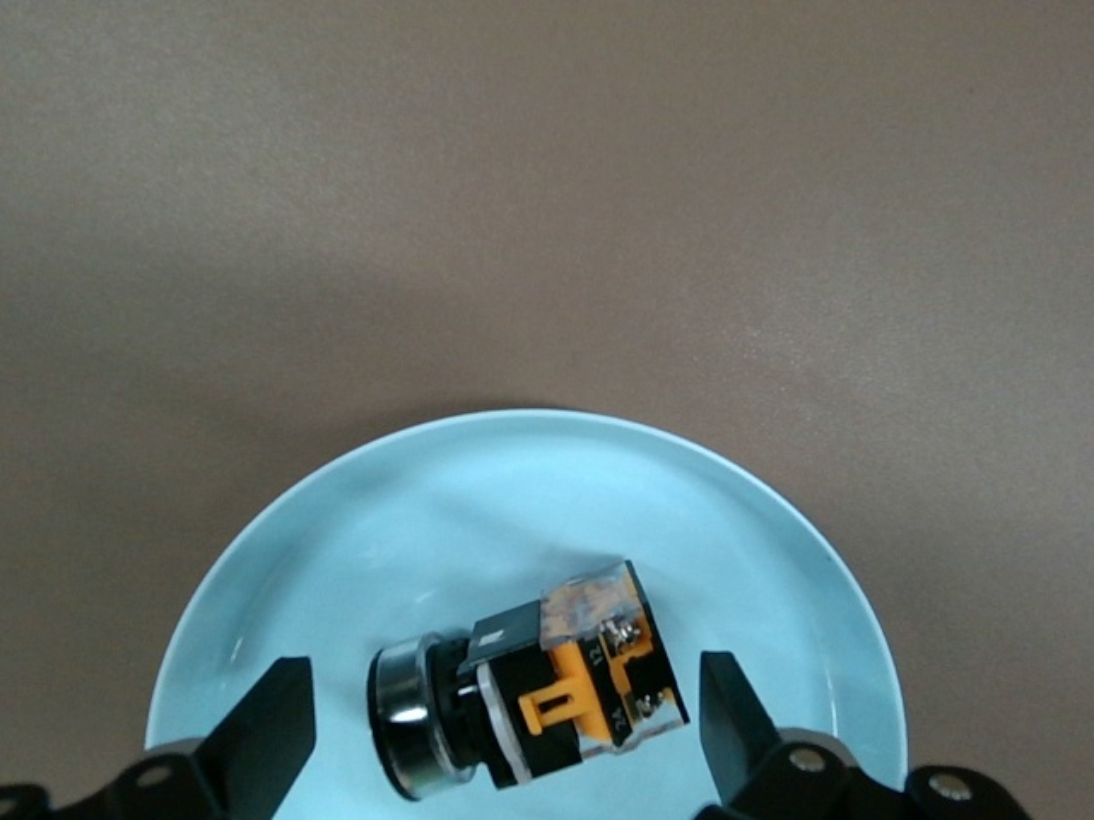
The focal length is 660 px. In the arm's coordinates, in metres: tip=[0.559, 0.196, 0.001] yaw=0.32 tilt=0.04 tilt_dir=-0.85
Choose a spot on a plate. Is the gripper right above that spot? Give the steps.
Plate: at (441, 525)
Going straight down, the gripper lands at: (510, 667)
Offset right in the image ≈ -0.018 m
Offset up in the image ≈ 0.033 m
Image right, in the arm's axes = (cos(yaw), sin(yaw)) = (cos(0.32), sin(0.32)) = (0.949, 0.315)
Image up, in the arm's axes = (-sin(yaw), cos(yaw)) = (-0.315, 0.949)
Move = offset right * image right + offset up * image up = -0.018 * (0.949, 0.315) + 0.033 * (-0.315, 0.949) = (-0.027, 0.026) m
Target = tip + move = (0.559, 0.196) + (-0.027, 0.026) = (0.532, 0.222) m
Distance to move = sqrt((-0.027)^2 + 0.026^2) = 0.037 m
Lined up (within 0.02 m)? 0.037 >= 0.02, so no
